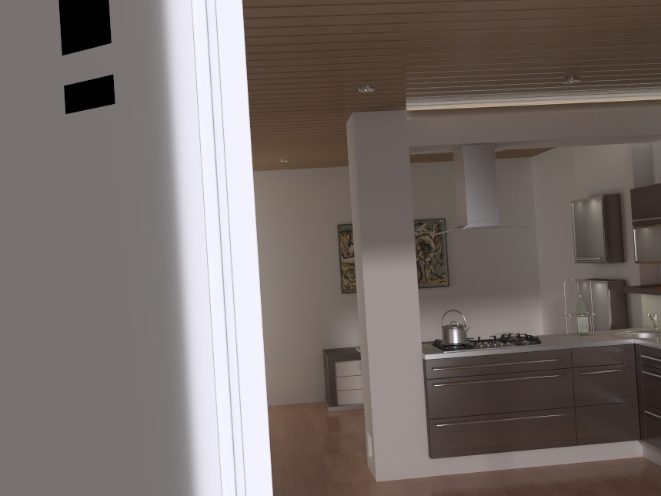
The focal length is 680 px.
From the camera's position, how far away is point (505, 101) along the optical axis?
4.97 metres

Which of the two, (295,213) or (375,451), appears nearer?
(375,451)

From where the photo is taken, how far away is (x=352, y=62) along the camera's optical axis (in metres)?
3.72

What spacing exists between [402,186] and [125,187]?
12.2 feet

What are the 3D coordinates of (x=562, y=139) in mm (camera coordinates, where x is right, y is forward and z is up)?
(1741, 5161, 818)

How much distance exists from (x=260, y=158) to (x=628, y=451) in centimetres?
421

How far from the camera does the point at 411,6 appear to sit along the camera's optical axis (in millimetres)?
2943

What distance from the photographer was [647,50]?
3.88 m

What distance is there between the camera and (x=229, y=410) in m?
1.47

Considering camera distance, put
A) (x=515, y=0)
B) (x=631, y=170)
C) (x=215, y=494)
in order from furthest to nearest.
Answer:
(x=631, y=170) > (x=515, y=0) > (x=215, y=494)

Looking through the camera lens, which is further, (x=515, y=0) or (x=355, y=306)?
(x=355, y=306)

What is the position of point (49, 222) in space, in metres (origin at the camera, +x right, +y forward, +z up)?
(-0.60, 1.44, 0.05)

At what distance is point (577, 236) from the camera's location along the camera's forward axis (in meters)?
6.46

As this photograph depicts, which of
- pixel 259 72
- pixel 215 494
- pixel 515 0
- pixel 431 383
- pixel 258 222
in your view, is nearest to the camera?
pixel 215 494

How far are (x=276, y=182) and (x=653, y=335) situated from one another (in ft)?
14.0

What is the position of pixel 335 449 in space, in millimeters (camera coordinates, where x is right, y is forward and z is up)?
(46, 5870, -1735)

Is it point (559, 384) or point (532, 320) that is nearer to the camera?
point (559, 384)

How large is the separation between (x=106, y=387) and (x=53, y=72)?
68 centimetres

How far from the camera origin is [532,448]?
5.01 metres

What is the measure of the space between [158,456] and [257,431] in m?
0.22

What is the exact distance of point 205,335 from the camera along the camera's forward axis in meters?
1.47

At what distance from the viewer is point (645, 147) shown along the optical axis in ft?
18.9

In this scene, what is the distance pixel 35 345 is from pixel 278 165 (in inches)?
242
